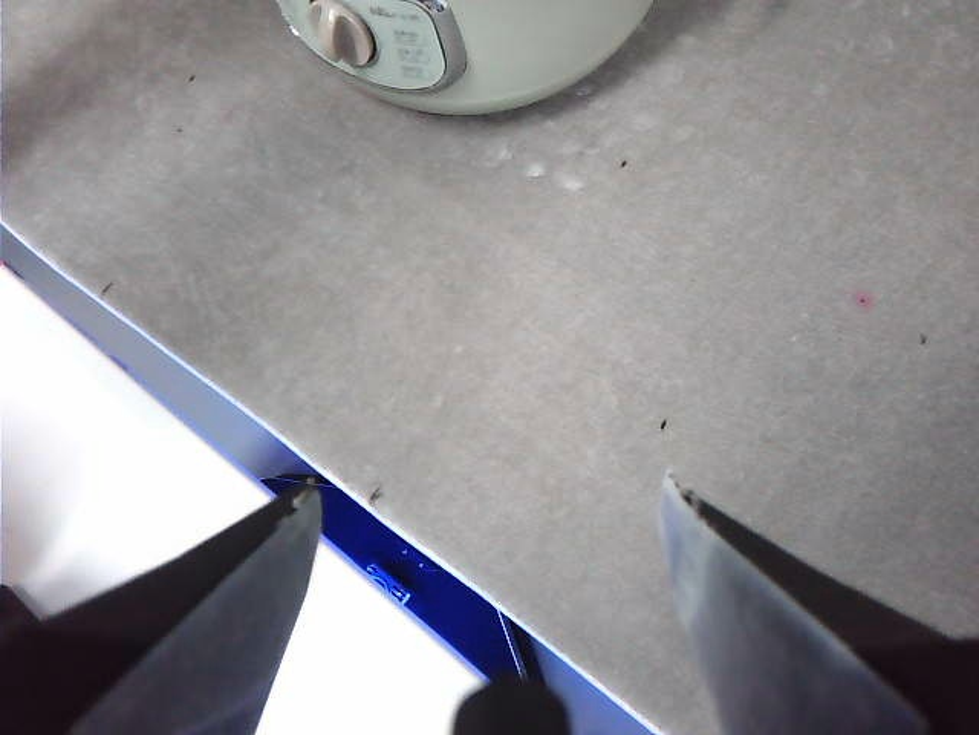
from the fingertips, is the pot near (505, 52) under 5 inches away
True or false?
false

